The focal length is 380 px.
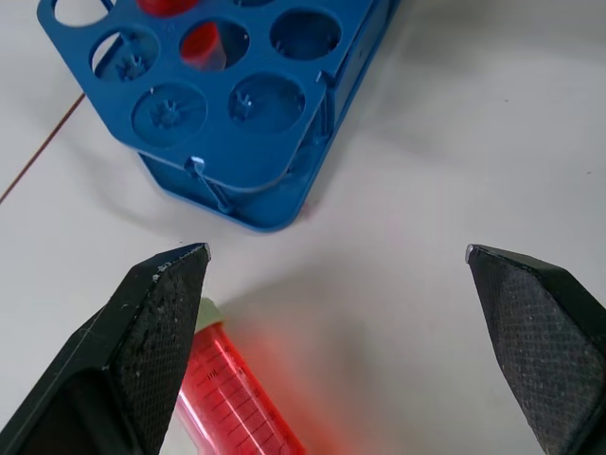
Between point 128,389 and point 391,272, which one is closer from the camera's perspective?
point 128,389

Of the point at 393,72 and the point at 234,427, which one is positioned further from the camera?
the point at 393,72

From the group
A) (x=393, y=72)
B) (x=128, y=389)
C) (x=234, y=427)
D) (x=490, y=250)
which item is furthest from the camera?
(x=393, y=72)

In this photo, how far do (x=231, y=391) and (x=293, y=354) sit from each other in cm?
3.1

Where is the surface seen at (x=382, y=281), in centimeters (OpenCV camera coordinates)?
(3.3, 2.3, 15.9)

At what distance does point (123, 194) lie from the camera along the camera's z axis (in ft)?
0.606

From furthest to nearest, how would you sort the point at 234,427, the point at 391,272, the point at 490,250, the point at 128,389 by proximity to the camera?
the point at 391,272
the point at 234,427
the point at 490,250
the point at 128,389

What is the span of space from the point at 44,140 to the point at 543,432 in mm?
243

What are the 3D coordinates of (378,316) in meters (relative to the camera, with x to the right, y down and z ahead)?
(0.031, 0.036, 0.154)

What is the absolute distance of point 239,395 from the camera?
131 millimetres

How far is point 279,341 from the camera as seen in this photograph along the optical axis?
0.155 metres

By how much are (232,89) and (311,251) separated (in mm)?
75

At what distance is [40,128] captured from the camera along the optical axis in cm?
20.3

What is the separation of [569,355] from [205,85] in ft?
0.450

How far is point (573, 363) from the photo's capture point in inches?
2.42

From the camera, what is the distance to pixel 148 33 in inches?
6.19

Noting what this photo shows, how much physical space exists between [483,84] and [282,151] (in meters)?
0.122

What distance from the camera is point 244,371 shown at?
0.136m

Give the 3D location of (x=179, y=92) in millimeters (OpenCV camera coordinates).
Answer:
(-49, -54, 147)

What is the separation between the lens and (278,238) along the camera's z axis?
171mm

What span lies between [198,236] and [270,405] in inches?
3.19

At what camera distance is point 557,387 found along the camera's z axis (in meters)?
0.066

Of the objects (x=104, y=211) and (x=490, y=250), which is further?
(x=104, y=211)
